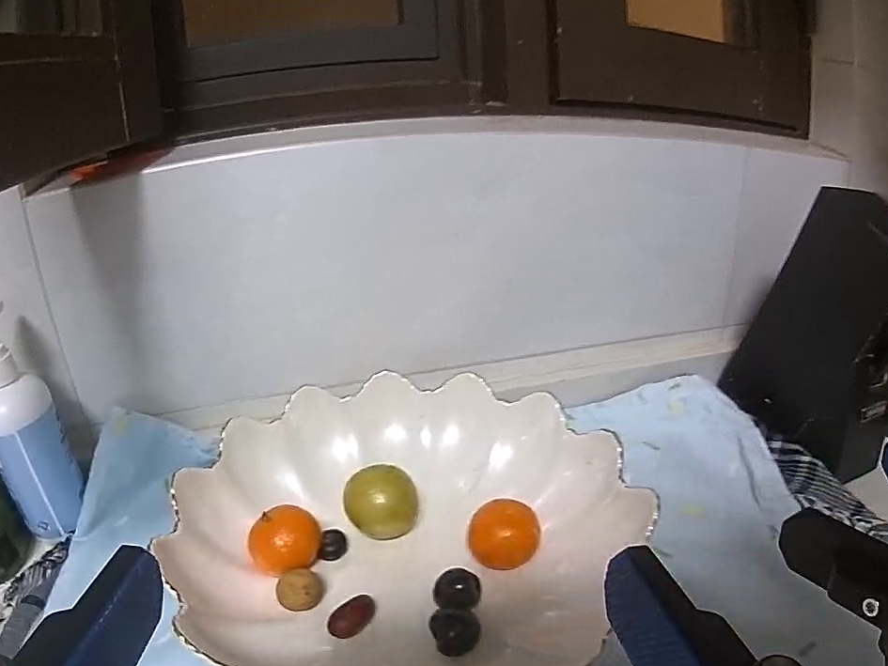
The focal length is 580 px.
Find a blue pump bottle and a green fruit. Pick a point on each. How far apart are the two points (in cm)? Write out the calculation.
Blue pump bottle: pixel (26, 443), depth ≈ 34.0 cm
Green fruit: pixel (381, 500), depth ≈ 35.6 cm
Gap in the image plane ≈ 24.5 cm
Depth gap = 35.6 - 34.0 = 1.6 cm
Total distance = sqrt(gap in the image plane^2 + depth gap^2) = sqrt(24.5^2 + 1.6^2) = 24.6 cm
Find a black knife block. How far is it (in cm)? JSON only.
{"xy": [851, 335], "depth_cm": 32.7}
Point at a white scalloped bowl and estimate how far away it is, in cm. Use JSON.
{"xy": [438, 429], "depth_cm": 42.9}
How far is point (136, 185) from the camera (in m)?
0.35
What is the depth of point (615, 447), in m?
0.34
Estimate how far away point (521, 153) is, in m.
0.39
